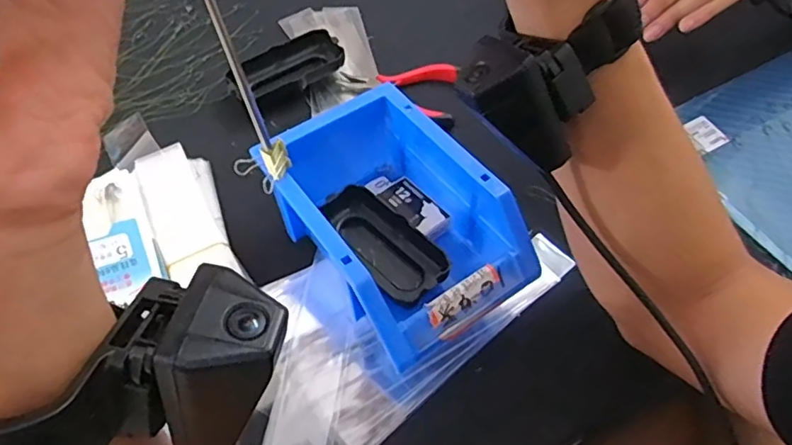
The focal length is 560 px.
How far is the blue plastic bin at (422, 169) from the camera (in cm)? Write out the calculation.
Edge pixels: (320, 114), (479, 312)
Real size: about 18.8 cm
Size in pixels = sqrt((479 - 320)^2 + (312 - 114)^2) = 254 px
Distance = focal length * real size / size in pixels = 560 * 18.8 / 254 = 41.4 cm
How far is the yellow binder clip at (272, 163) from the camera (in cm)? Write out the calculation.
Edge pixels: (233, 169), (291, 162)
Real size: about 3.9 cm
Size in pixels = sqrt((291 - 233)^2 + (169 - 162)^2) = 58 px
Distance = focal length * real size / size in pixels = 560 * 3.9 / 58 = 37.7 cm
